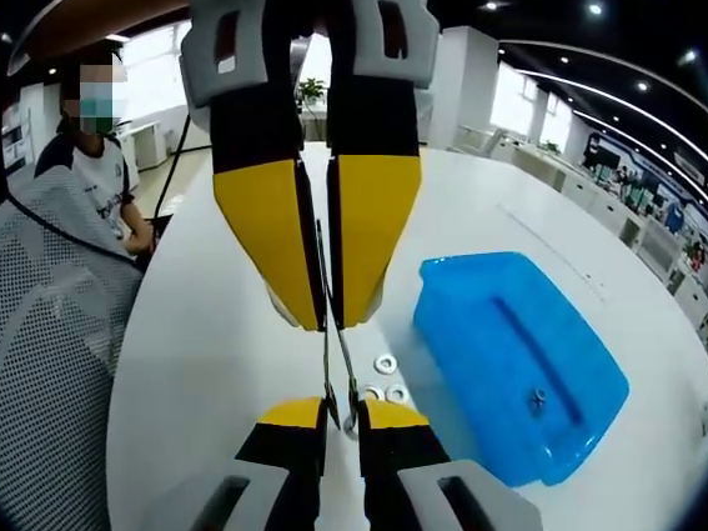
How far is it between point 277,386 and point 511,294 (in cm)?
21.7

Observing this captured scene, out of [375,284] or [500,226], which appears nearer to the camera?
[375,284]

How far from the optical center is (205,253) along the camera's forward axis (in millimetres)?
252

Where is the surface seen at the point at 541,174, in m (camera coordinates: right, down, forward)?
(2.116, -1.059, 2.304)

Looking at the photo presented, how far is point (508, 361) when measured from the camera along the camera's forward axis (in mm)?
175

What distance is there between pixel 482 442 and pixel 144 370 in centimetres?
23.4

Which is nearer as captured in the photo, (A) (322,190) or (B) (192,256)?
(B) (192,256)

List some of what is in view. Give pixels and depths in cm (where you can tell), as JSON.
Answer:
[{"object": "mesh chair", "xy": [31, 350]}, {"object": "container", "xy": [492, 336], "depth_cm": 19.5}]

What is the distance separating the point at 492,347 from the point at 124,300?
13.25 inches

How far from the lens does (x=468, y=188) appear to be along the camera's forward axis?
52.4cm

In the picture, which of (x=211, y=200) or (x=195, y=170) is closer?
(x=211, y=200)

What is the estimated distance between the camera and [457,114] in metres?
3.320

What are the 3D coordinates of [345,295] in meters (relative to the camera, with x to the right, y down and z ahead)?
(-0.002, 0.008, 0.070)

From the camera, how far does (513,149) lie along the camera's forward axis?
7.979 feet

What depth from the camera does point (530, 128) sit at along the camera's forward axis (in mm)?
4043

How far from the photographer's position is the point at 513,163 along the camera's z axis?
2496 millimetres

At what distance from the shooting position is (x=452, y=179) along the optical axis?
555mm

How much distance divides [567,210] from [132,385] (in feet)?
3.147
